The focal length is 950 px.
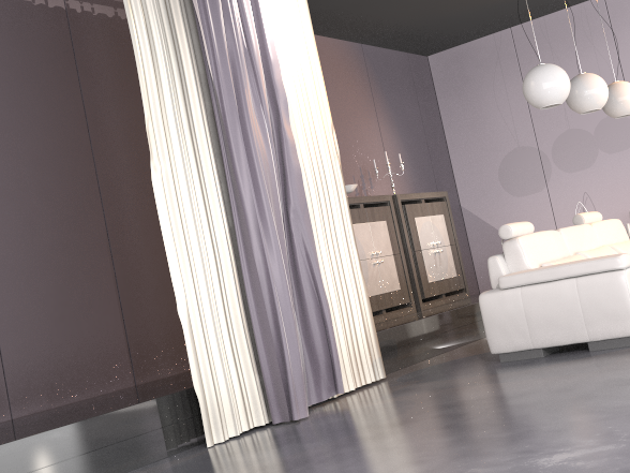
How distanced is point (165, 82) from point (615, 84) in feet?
13.9

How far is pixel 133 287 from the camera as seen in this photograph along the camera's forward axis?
6231 millimetres

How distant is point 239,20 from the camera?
18.2ft

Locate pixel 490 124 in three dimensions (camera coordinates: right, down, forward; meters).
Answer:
(1.90, -1.22, 10.47)

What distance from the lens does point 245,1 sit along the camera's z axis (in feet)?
18.5

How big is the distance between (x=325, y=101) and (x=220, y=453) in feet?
9.10

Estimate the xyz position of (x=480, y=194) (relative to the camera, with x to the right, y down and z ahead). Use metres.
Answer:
(1.81, -0.46, 10.59)

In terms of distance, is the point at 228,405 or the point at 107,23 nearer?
the point at 228,405

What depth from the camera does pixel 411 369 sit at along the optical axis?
6735 mm

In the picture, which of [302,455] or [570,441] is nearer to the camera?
[570,441]

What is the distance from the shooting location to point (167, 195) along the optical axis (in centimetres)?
498

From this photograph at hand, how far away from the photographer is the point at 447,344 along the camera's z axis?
7563 mm

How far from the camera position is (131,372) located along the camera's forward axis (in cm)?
607

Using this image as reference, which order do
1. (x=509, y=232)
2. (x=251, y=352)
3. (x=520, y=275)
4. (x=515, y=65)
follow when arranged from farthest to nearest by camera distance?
(x=515, y=65) > (x=509, y=232) > (x=520, y=275) > (x=251, y=352)

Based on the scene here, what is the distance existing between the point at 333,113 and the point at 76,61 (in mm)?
3177

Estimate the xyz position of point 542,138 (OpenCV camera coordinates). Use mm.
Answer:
(2391, -1031, 10172)

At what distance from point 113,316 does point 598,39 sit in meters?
6.15

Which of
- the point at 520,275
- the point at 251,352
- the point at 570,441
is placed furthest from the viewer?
the point at 520,275

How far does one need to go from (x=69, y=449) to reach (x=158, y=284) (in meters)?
2.25

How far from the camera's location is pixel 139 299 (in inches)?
247

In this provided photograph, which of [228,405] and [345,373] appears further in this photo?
[345,373]

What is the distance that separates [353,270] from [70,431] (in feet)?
8.31

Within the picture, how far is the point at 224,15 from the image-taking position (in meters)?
5.43
